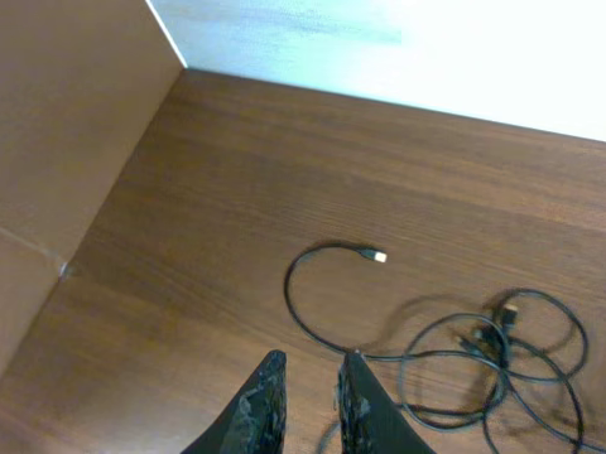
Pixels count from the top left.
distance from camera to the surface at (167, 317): 585 millimeters
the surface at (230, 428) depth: 62 millimeters
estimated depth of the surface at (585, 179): 556 millimeters
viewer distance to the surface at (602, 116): 542 millimeters
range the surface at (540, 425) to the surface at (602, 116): 416 millimeters
